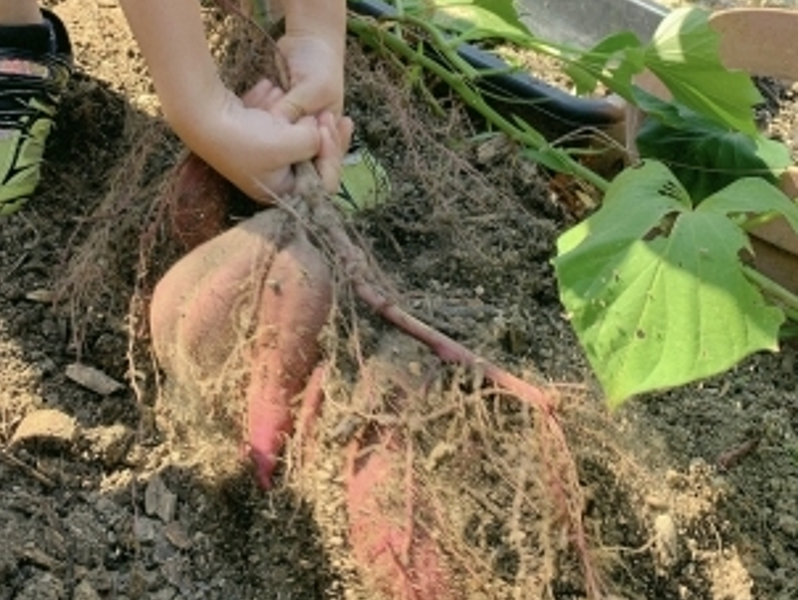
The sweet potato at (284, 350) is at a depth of 107.1 centimetres.
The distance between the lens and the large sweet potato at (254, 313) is 108.3 centimetres.
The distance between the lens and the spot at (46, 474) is 110.3 centimetres.
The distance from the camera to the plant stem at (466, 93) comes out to 137.6 centimetres.
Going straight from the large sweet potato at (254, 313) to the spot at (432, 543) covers 15.0 centimetres.
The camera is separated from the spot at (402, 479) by 102.4 centimetres.
